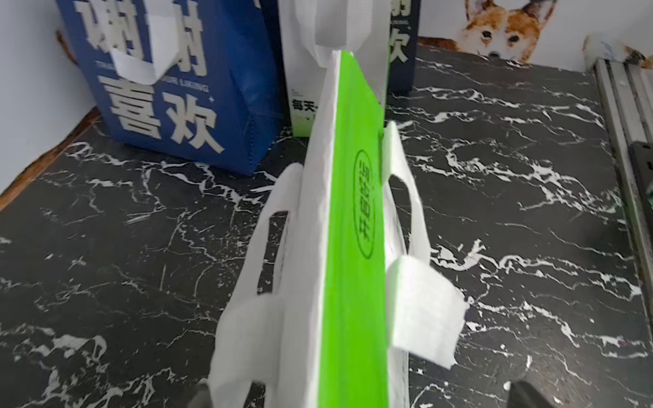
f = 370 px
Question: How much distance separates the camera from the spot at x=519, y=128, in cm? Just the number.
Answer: 49.9

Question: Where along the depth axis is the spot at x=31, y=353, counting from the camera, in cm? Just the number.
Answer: 35.0

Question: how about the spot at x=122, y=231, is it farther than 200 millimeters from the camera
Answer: yes

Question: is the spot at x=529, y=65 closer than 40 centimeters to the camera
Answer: no

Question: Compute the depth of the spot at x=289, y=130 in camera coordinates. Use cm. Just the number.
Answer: 49.8

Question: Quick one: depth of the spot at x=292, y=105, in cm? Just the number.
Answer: 44.2

